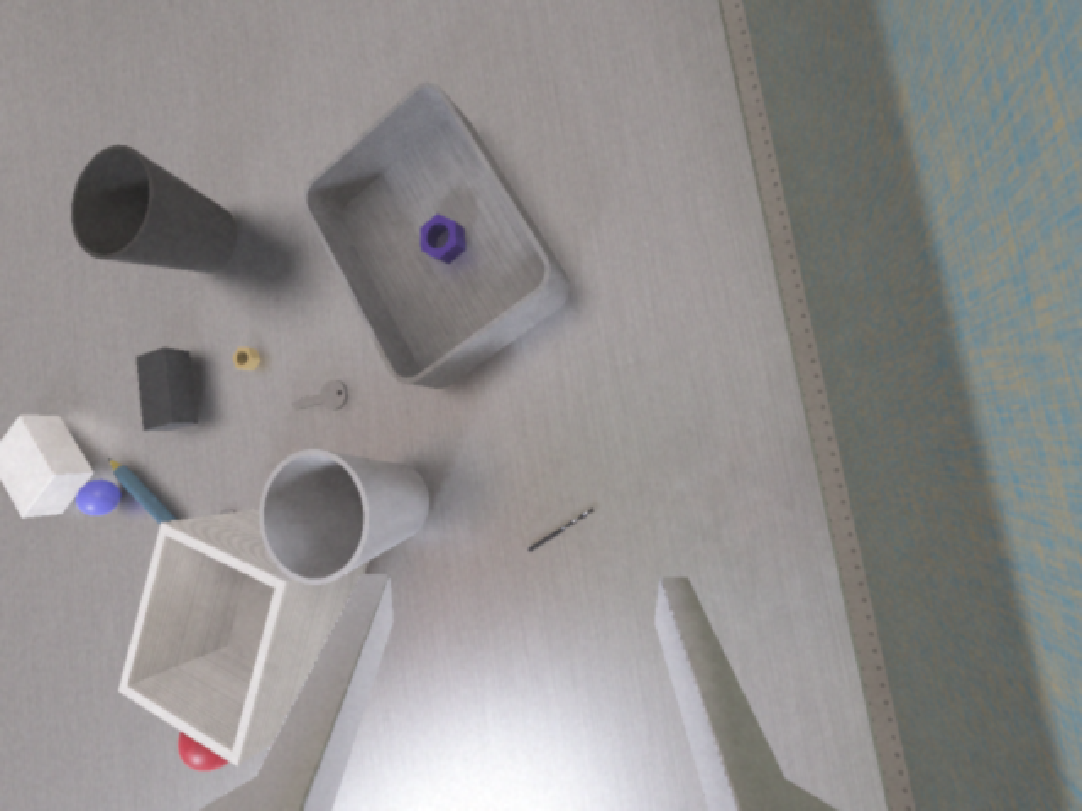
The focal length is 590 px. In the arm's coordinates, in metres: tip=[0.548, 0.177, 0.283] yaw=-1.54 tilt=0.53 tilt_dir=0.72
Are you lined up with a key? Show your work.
Key: pixel (327, 396)
Going straight down, the gripper lands at: (671, 492)
Gap right in the image ≈ -0.237 m
Gap up in the image ≈ 0.056 m
Image right, in the arm's axes = (cos(yaw), sin(yaw)) = (cos(-1.54), sin(-1.54)) = (0.031, -1.000)
Image up, in the arm's axes = (-sin(yaw), cos(yaw)) = (1.000, 0.031)
Move = gap right · image right + gap up · image up = -0.237 · (0.031, -1.000) + 0.056 · (1.000, 0.031) = (0.049, 0.239) m
Target = tip + move = (0.548, 0.177) + (0.049, 0.239) = (0.597, 0.416) m
Distance to move = √(0.049² + 0.239²) = 0.244 m
Lined up (within 0.02 m)? 0.244 ≥ 0.02, so no
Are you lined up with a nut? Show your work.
Nut: pixel (433, 234)
Going straight down, the gripper lands at: (671, 492)
Gap right in the image ≈ -0.152 m
Gap up in the image ≈ 0.162 m
Image right, in the arm's axes = (cos(yaw), sin(yaw)) = (cos(-1.54), sin(-1.54)) = (0.031, -1.000)
Image up, in the arm's axes = (-sin(yaw), cos(yaw)) = (1.000, 0.031)
Move = gap right · image right + gap up · image up = -0.152 · (0.031, -1.000) + 0.162 · (1.000, 0.031) = (0.157, 0.157) m
Target = tip + move = (0.548, 0.177) + (0.157, 0.157) = (0.705, 0.334) m
Distance to move = √(0.157² + 0.157²) = 0.222 m
Lined up (within 0.02 m)? 0.222 ≥ 0.02, so no
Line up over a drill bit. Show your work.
Drill bit: pixel (558, 531)
Going straight down, the gripper lands at: (671, 492)
Gap right in the image ≈ -0.066 m
Gap up in the image ≈ -0.027 m
Image right, in the arm's axes = (cos(yaw), sin(yaw)) = (cos(-1.54), sin(-1.54)) = (0.031, -1.000)
Image up, in the arm's axes = (-sin(yaw), cos(yaw)) = (1.000, 0.031)
Move = gap right · image right + gap up · image up = -0.066 · (0.031, -1.000) + (-0.027) · (1.000, 0.031) = (-0.029, 0.065) m
Target = tip + move = (0.548, 0.177) + (-0.029, 0.065) = (0.519, 0.242) m
Distance to move = √((-0.029)² + 0.065²) = 0.071 m
Lined up before moving (within 0.02 m)? 0.071 ≥ 0.02, so no
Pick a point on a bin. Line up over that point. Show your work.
Bin: pixel (224, 631)
Going straight down, the gripper lands at: (671, 492)
Gap right in the image ≈ -0.315 m
Gap up in the image ≈ -0.113 m
Image right, in the arm's axes = (cos(yaw), sin(yaw)) = (cos(-1.54), sin(-1.54)) = (0.031, -1.000)
Image up, in the arm's axes = (-sin(yaw), cos(yaw)) = (1.000, 0.031)
Move = gap right · image right + gap up · image up = -0.315 · (0.031, -1.000) + (-0.113) · (1.000, 0.031) = (-0.123, 0.311) m
Target = tip + move = (0.548, 0.177) + (-0.123, 0.311) = (0.425, 0.488) m
Distance to move = √((-0.123)² + 0.311²) = 0.334 m
Lined up before moving (within 0.02 m)? 0.334 ≥ 0.02, so no
